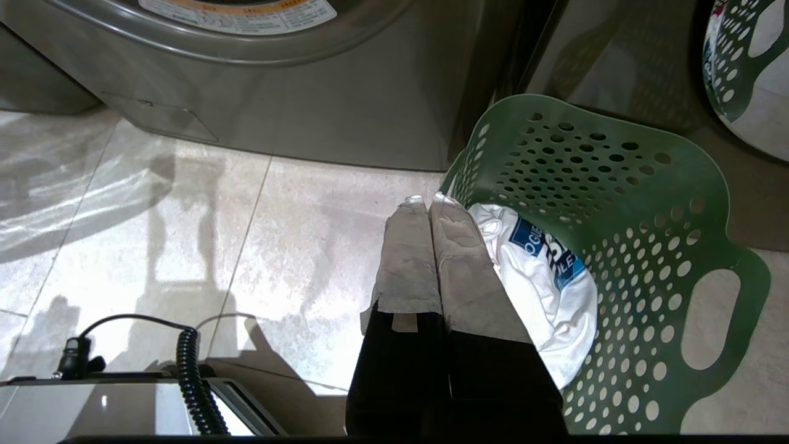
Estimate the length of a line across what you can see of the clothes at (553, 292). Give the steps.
Physical span: about 24.2 cm
Opposite edges: (508, 208), (587, 354)
Apparent span = sqrt((587 - 508)^2 + (354 - 208)^2) = 166 px
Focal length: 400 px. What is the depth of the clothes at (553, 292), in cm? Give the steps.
Distance = focal length * physical span / apparent span = 400 * 24.2 / 166 = 58.3 cm
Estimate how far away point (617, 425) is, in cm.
44.5
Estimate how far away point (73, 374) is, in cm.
46.6
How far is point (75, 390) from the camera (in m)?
0.429
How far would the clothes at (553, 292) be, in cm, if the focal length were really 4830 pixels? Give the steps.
Distance = focal length * physical span / apparent span = 4830 * 24.2 / 166 = 704.1 cm
